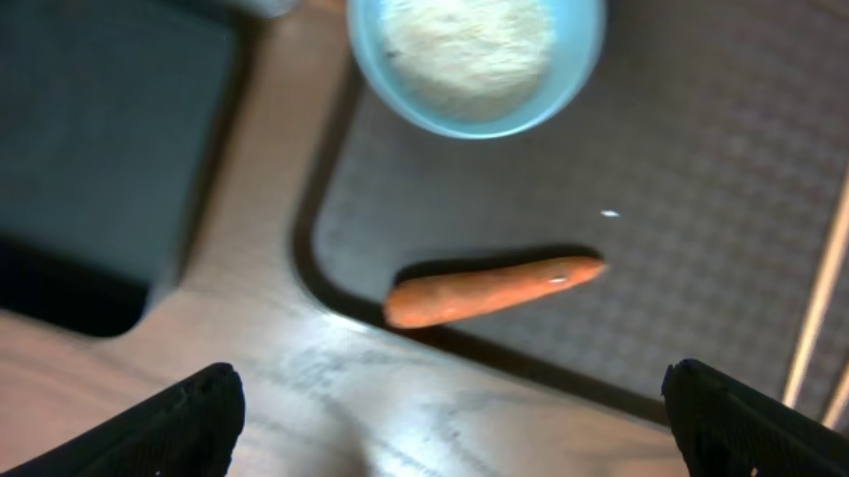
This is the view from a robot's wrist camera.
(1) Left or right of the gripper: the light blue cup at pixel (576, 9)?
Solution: Right
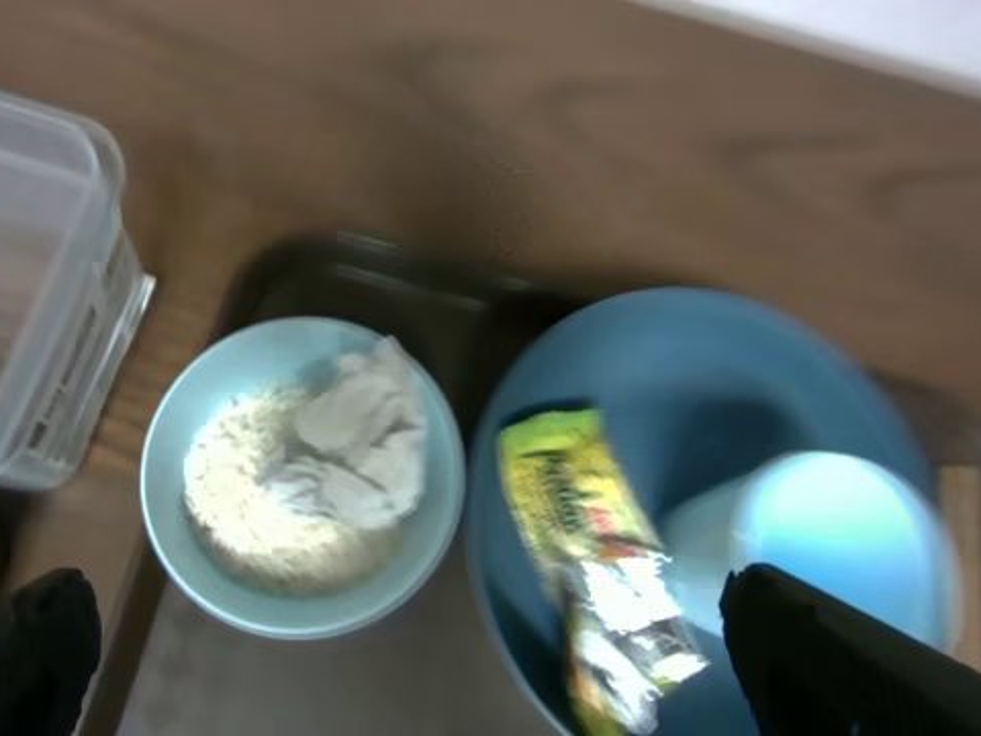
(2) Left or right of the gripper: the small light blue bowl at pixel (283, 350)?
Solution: Left
